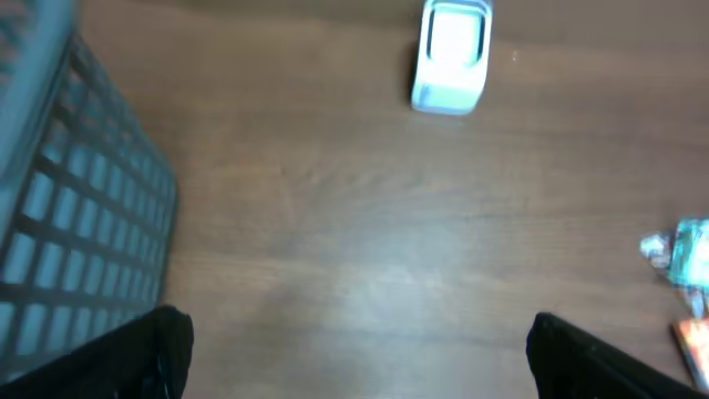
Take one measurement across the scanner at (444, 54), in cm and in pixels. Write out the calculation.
Physical span: about 9.5 cm
Opposite edges: (417, 51), (488, 59)
Span in the image = sqrt((488 - 417)^2 + (59 - 51)^2) = 71 px
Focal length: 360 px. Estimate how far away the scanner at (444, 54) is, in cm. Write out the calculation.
Distance = focal length * physical span / span in the image = 360 * 9.5 / 71 = 48.2 cm
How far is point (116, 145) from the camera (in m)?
0.286
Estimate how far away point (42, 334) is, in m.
0.213
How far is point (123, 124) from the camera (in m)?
0.295
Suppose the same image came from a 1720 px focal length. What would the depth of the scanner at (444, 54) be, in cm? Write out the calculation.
Distance = focal length * physical span / span in the image = 1720 * 9.5 / 71 = 230.1 cm
